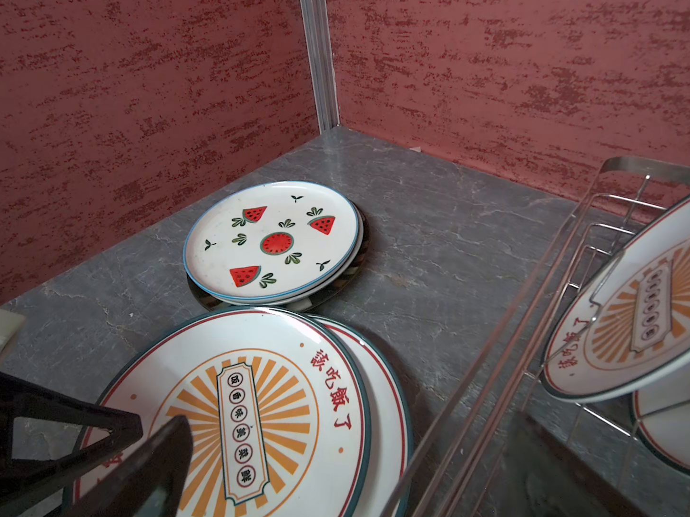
Prompt: The plate at (274, 239) is the target. Does the dish rack at (481, 425) need to go farther from the camera or closer to it to reach it? Answer with one word.
Response: farther

Prompt: Seen from the wrist camera, is moving the plate at (274, 239) toward the dish rack at (481, 425) a move to the right or to the left?
Response: right

Prompt: Up or down in the image: which way must the plate at (274, 239) move to reach the dish rack at (481, 425)?
Response: down

